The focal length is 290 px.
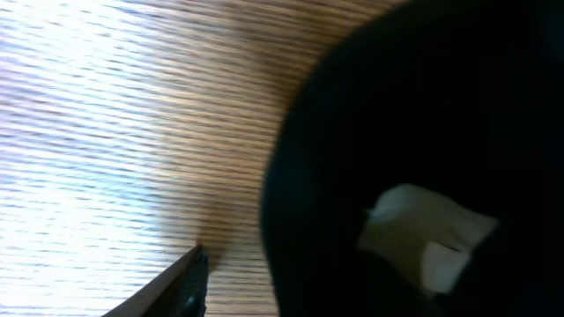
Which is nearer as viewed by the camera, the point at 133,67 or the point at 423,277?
the point at 133,67

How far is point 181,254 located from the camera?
0.10 meters

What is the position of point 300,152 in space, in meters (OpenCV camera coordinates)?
(0.006, -0.002, 0.087)

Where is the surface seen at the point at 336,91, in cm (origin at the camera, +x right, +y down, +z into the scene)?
(1.5, -1.9, 8.1)

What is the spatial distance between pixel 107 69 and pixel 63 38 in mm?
11

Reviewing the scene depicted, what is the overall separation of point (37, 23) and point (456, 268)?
0.472ft

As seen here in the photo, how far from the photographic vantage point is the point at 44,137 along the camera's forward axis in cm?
7.5

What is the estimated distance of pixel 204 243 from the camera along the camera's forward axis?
9.5cm

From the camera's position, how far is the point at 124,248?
91mm

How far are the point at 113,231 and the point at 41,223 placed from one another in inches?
0.76

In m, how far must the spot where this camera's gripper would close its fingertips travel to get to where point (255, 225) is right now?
0.01

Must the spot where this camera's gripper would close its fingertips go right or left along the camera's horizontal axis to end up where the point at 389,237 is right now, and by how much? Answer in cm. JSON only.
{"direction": "right", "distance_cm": 3.7}

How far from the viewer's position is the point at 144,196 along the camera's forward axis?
0.09 m

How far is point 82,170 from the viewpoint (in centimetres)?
8.0

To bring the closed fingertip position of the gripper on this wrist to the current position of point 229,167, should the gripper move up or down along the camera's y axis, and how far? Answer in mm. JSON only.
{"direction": "up", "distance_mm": 31}

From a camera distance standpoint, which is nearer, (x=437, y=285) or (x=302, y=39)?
(x=302, y=39)

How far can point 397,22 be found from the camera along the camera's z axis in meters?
0.08

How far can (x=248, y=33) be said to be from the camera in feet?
0.24

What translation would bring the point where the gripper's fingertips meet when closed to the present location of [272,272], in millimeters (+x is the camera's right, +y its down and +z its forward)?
(-3, 7, 8)

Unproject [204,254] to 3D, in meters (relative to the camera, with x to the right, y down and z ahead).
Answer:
(-0.025, 0.031, 0.093)

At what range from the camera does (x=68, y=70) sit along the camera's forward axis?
7.0 centimetres

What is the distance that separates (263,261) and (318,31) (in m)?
0.08

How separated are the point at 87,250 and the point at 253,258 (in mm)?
53

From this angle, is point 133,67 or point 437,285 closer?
point 133,67

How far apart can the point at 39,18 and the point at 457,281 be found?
0.15 m
